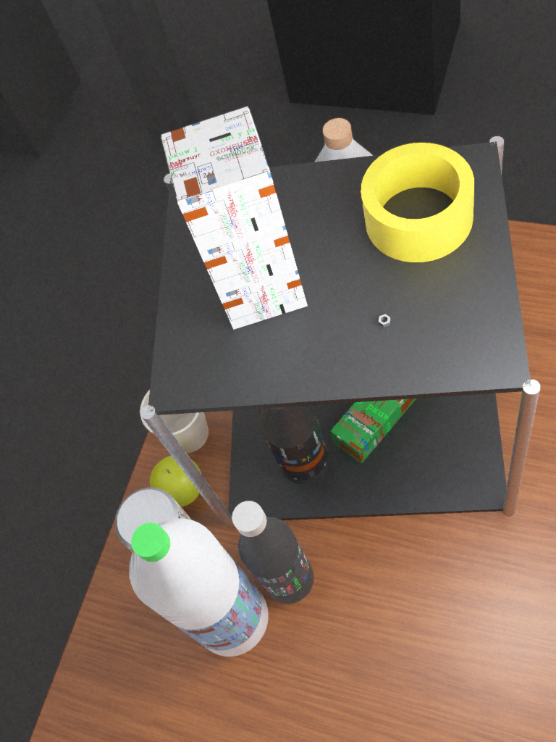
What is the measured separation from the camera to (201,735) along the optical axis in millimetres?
929

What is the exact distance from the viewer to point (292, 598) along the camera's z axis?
96.1 cm

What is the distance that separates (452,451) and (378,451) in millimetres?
89

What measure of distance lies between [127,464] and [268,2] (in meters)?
1.143

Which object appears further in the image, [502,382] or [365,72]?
[365,72]

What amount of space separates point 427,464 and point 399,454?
3.6cm

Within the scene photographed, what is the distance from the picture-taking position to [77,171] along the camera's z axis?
233.0 centimetres

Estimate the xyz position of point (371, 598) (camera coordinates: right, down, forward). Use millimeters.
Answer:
(107, 260, 966)

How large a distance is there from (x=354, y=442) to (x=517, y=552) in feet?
0.733

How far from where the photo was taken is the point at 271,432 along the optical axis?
0.918m

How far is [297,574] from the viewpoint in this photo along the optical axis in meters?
0.908

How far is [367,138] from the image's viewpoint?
219.6cm

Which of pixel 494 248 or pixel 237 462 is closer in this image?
pixel 494 248

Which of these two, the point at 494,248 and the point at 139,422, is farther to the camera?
the point at 139,422

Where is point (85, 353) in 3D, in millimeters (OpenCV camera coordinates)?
(-465, -43, 2039)

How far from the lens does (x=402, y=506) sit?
1.001 metres

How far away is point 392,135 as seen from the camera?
7.172 feet
